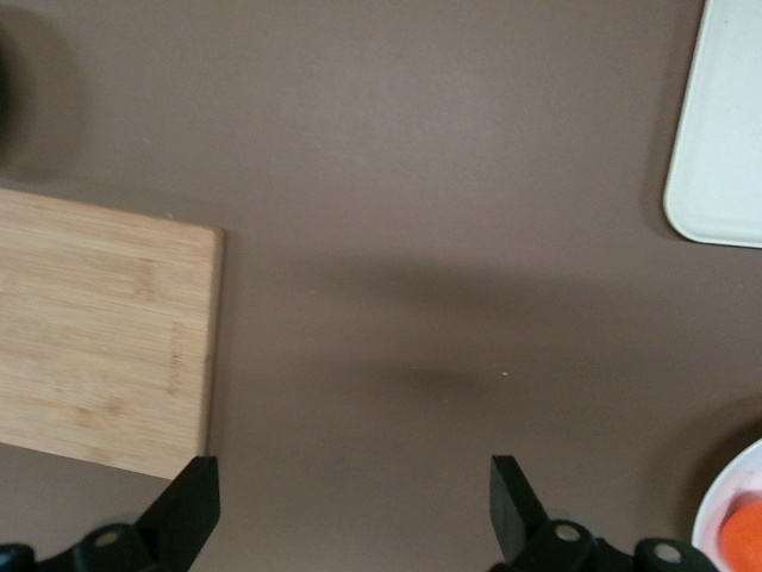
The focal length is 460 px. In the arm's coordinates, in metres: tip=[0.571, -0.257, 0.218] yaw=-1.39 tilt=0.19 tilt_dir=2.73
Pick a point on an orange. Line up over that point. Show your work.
Orange: pixel (742, 530)
Spot straight below the gripper: (401, 299)
Offset right in the picture ≈ 0.275 m
Offset up in the picture ≈ -0.185 m
Picture right, in the arm's axes = (cos(yaw), sin(yaw)) = (cos(-1.39), sin(-1.39)) = (0.180, -0.984)
Picture up, in the arm's axes = (-sin(yaw), cos(yaw)) = (0.984, 0.180)
Move = offset right × picture right + offset up × picture up = 0.275 × (0.180, -0.984) + (-0.185) × (0.984, 0.180) = (-0.133, -0.304) m
Target = tip + move = (0.571, -0.257) + (-0.133, -0.304) = (0.438, -0.561) m
Distance to move = √((-0.133)² + (-0.304)²) = 0.332 m
Lined up already (within 0.02 m)? 0.332 ≥ 0.02, so no
